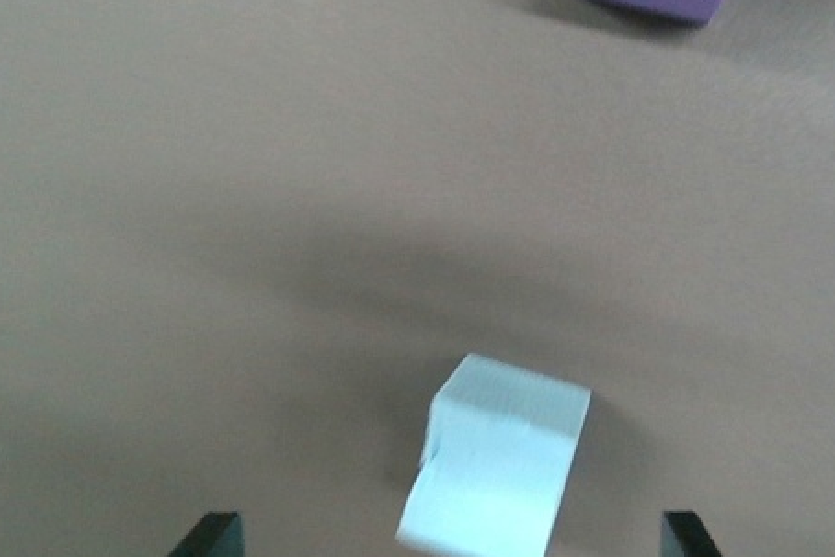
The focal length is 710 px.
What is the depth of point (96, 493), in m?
0.391
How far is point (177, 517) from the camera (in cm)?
38.2
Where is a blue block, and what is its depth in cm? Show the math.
Position in the image: (506, 421)
Edge pixels: (424, 448), (564, 488)
Size in the image = √((564 − 424)² + (488 − 448)²) = 146 px
Actual size ≈ 5.6 cm
Depth = focal length × actual size / size in the image = 710 × 5.6 / 146 = 27.2 cm
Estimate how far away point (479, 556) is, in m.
0.280
